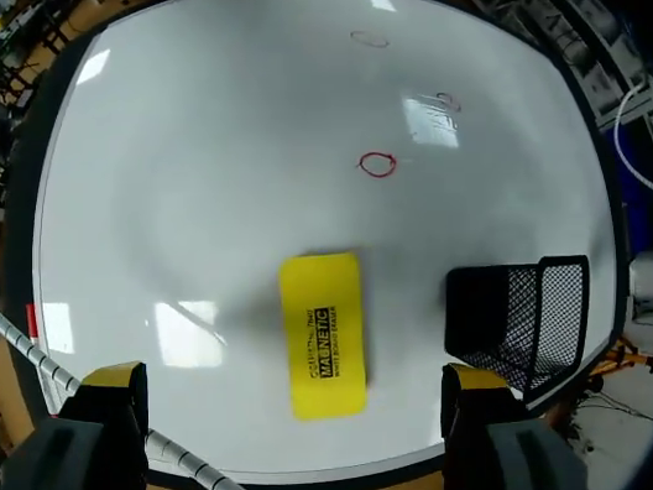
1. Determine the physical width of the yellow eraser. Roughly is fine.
It measures about 5 centimeters.
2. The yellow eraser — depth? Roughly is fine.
16 centimeters from the camera.
